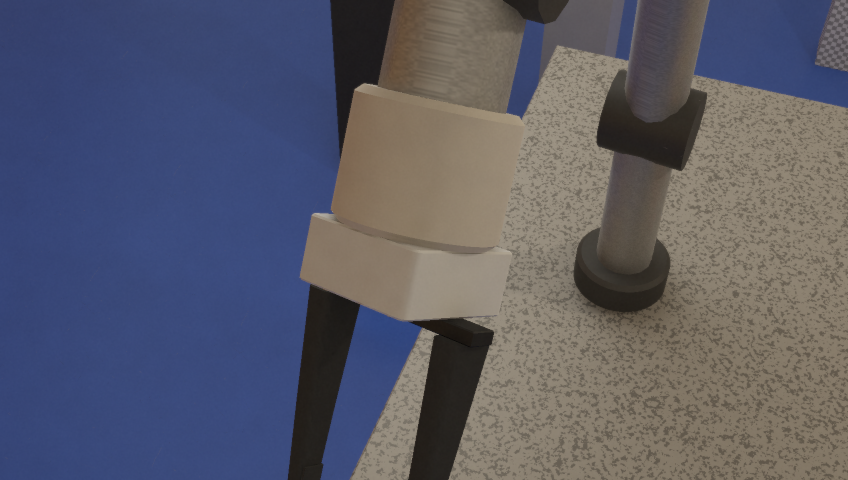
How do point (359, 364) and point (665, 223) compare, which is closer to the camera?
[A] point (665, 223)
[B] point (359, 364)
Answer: A
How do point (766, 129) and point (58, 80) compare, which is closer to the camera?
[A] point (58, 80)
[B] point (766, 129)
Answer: B
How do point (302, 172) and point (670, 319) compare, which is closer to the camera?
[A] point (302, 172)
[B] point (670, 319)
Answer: B
